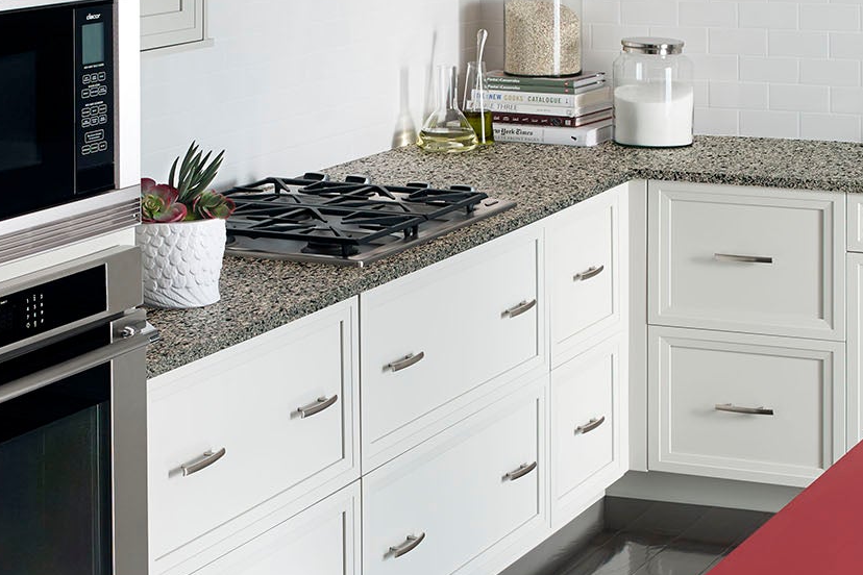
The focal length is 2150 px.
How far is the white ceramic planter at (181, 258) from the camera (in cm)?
380.5
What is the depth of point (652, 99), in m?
5.73
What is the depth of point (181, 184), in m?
3.98
